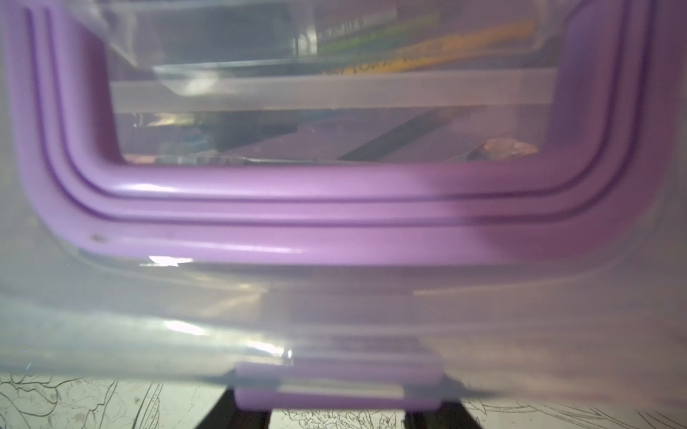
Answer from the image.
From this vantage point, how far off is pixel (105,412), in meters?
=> 0.178 meters
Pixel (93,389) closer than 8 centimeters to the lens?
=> no
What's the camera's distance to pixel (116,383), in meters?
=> 0.179 meters
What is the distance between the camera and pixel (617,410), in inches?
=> 5.9 inches
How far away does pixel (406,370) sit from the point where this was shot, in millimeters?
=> 82 millimeters
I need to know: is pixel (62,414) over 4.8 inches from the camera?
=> yes
